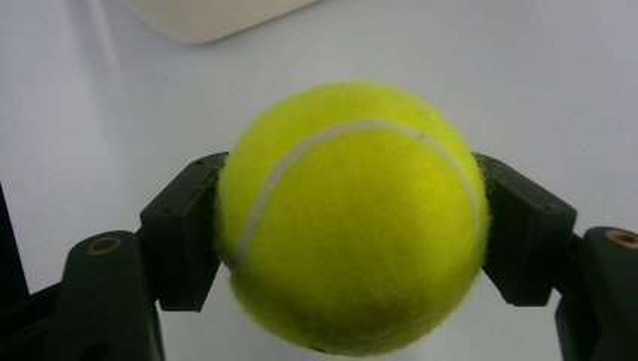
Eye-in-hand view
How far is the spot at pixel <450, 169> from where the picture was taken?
about 0.073m
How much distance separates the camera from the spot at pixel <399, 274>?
about 0.067m
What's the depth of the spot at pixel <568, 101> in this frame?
about 0.192m
